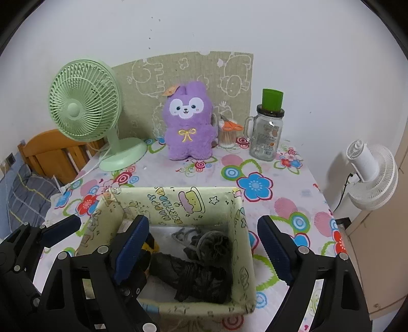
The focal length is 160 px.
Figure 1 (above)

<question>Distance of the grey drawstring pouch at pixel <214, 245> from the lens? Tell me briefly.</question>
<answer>I'd say 175 millimeters.</answer>
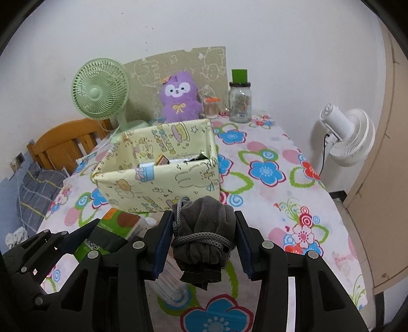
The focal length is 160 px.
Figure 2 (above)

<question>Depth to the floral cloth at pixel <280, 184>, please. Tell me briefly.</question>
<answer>281 millimeters, roughly.</answer>
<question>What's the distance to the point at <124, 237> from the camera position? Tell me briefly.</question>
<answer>Around 111 millimeters.</answer>
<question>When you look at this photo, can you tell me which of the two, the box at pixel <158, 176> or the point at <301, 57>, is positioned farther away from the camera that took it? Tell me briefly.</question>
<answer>Looks like the point at <301, 57>.</answer>
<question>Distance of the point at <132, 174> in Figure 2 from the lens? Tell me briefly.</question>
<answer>196 millimeters or so.</answer>
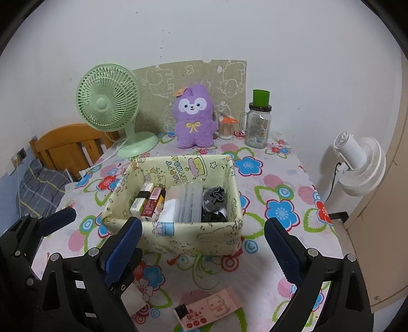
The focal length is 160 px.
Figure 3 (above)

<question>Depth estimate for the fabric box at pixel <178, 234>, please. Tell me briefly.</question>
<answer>I'd say 180 millimeters.</answer>
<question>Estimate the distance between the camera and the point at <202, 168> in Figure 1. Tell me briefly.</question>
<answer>That's 392 millimeters.</answer>
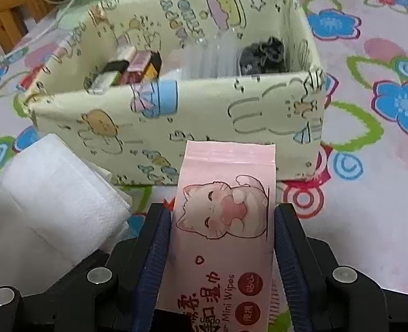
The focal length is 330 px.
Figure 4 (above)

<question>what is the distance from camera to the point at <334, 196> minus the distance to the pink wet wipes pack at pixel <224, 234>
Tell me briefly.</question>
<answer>Roughly 108 millimeters farther from the camera.</answer>
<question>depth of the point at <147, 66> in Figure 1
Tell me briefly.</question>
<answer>It's roughly 375 millimeters from the lens.</answer>
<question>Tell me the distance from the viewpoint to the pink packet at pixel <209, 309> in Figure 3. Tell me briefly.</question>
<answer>Looks like 159 millimeters.</answer>
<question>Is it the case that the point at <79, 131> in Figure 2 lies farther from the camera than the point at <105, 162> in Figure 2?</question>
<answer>Yep</answer>
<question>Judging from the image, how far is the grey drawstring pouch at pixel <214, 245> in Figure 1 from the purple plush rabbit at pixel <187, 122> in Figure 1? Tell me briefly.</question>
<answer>It comes to 298 millimeters.</answer>
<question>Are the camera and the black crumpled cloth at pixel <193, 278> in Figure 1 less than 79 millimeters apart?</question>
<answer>Nope</answer>
